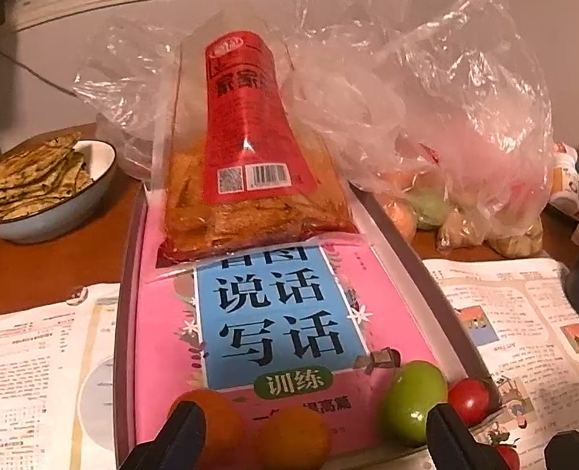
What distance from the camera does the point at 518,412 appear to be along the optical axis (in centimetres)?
21.5

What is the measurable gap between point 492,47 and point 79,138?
0.456 metres

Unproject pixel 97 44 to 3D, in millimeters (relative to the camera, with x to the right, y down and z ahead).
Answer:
(-239, -250, 377)

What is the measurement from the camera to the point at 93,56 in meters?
0.376

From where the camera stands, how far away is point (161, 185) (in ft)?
1.065

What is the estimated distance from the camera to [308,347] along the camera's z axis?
0.247 m

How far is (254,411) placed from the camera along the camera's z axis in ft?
0.672

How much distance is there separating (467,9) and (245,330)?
34.2cm

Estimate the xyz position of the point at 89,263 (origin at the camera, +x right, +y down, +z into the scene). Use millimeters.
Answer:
(-190, 19, 317)

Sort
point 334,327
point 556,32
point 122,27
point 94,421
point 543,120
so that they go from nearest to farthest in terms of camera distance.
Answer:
point 94,421, point 334,327, point 543,120, point 122,27, point 556,32

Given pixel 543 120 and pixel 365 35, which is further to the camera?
pixel 365 35

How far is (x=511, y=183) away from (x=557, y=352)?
0.167 meters

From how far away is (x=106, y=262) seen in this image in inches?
12.57

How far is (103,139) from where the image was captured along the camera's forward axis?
424 millimetres

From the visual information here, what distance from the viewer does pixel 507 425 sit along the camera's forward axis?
8.17 inches

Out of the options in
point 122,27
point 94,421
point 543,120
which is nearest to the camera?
point 94,421

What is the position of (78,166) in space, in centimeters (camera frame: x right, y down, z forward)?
(-25.3, -9.3, 39.4)

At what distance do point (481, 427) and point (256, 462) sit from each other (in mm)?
133

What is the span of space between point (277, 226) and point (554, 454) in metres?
0.262

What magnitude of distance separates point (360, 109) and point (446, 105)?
0.076 metres

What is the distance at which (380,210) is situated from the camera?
348mm

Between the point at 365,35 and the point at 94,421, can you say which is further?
the point at 365,35

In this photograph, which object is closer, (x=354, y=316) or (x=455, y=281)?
(x=354, y=316)
